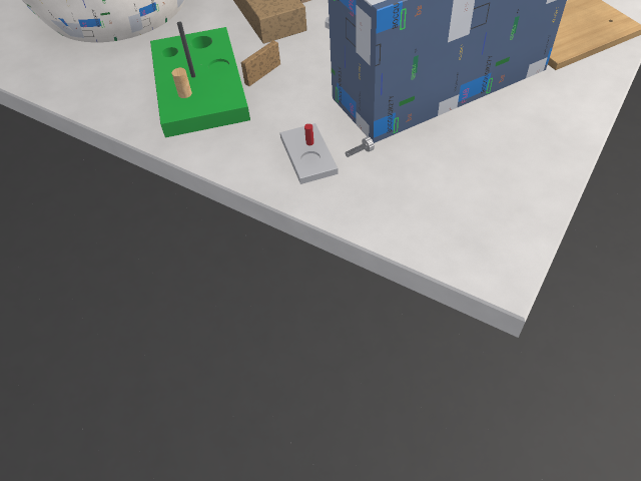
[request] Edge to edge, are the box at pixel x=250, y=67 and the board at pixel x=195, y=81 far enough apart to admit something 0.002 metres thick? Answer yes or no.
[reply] Yes.
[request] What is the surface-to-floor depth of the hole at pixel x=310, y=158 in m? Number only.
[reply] 0.003
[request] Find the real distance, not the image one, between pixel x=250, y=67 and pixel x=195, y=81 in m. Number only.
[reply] 0.063
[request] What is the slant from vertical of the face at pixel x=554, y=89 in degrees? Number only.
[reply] 90
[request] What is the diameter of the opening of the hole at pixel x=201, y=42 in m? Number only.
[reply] 0.026
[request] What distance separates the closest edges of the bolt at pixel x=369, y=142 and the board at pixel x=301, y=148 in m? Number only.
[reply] 0.014
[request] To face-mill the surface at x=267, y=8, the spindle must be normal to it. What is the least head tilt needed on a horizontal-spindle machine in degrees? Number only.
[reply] 90
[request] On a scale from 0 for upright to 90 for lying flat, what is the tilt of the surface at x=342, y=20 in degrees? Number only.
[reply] 0
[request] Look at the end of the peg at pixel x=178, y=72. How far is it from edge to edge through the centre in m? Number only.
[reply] 0.015
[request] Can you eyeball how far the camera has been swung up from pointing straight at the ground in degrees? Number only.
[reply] 38
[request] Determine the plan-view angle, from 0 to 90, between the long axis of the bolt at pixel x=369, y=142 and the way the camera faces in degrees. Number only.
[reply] 62
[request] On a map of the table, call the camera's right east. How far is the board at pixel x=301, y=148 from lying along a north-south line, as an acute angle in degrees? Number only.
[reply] 15
